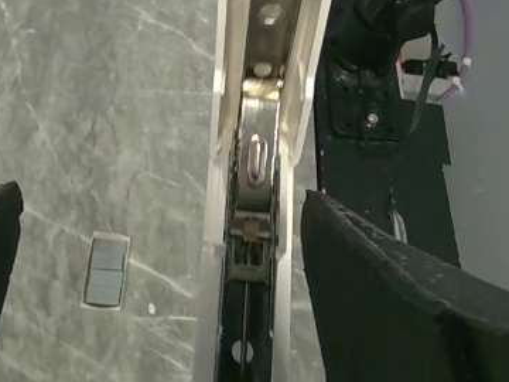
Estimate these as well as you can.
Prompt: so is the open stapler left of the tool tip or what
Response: nope

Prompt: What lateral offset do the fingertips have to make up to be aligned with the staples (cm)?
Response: left 5.4 cm

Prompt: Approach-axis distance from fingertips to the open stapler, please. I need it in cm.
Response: roughly 2.1 cm

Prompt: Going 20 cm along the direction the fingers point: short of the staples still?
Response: nope

